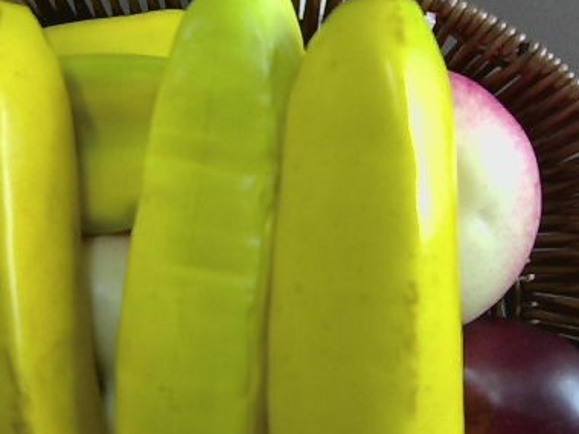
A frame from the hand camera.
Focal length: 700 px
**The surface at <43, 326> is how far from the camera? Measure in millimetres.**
From where the picture was taken, the surface at <43, 326> is about 157 mm away.

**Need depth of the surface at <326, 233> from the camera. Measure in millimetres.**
From the viewpoint of this photo, the surface at <326, 233> is 143 mm away.

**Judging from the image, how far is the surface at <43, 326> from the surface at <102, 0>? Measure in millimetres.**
distance from the surface at <43, 326> to the surface at <102, 0> is roughly 116 mm

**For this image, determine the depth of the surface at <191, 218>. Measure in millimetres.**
Relative to the camera, the surface at <191, 218> sits at a depth of 156 mm.

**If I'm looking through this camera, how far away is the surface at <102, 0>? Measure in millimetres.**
The surface at <102, 0> sits 226 mm from the camera.

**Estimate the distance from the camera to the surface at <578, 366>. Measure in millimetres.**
In this image, the depth of the surface at <578, 366> is roughly 205 mm.

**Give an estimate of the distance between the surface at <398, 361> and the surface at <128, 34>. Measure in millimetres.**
The surface at <398, 361> and the surface at <128, 34> are 127 mm apart.

